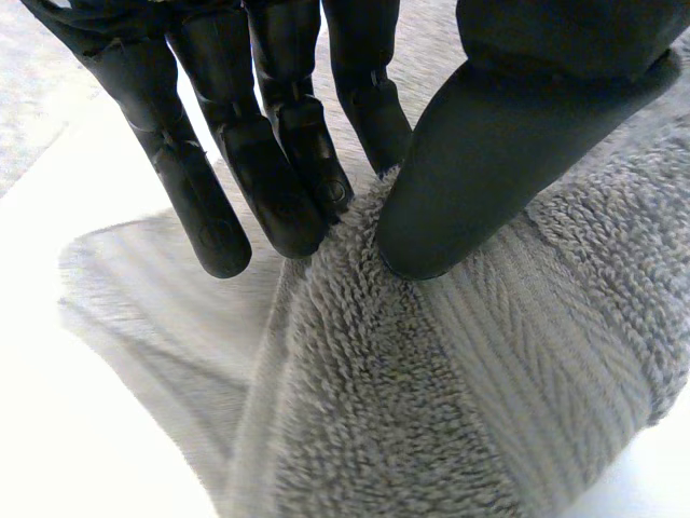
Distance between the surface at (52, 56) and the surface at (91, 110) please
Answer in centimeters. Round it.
7 centimeters
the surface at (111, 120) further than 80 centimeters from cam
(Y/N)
N
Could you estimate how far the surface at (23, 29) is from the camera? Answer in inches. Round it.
20 inches
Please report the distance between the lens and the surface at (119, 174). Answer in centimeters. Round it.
44 centimeters
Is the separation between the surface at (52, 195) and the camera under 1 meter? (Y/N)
Y
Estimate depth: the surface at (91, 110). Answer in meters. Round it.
0.57 meters
